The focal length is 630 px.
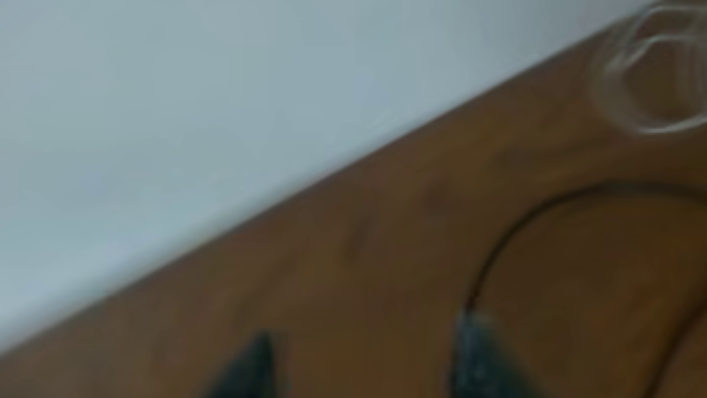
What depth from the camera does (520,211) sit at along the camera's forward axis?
53.6 centimetres

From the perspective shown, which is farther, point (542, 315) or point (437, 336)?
point (437, 336)

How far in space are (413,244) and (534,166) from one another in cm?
12.6

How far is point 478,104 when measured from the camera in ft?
1.968

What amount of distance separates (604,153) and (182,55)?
0.352 metres

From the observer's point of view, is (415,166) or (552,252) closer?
(552,252)

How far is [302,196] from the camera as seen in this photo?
661 millimetres

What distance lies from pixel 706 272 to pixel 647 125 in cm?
12.7

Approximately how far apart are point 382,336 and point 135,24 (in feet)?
1.061

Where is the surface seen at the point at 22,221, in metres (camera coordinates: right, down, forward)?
(-0.321, 0.021, 0.611)

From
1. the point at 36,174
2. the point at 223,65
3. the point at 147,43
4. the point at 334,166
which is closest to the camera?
the point at 147,43

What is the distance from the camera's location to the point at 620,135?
1.706ft

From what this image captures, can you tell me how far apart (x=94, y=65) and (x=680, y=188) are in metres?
0.457

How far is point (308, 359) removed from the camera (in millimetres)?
582

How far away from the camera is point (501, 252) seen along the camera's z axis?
53.1 centimetres

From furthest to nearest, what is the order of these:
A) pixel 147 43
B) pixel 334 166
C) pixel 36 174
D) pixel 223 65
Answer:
pixel 334 166 > pixel 36 174 > pixel 223 65 > pixel 147 43

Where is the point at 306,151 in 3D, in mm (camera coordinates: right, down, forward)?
(-46, -48, 623)

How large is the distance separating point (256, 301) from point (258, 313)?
13mm

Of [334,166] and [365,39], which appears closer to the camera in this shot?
[365,39]

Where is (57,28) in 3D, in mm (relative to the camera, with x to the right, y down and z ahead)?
(-213, -122, 442)

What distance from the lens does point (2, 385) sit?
77.4 cm

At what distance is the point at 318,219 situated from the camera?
25.16 inches

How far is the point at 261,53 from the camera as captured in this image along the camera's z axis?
0.506 m
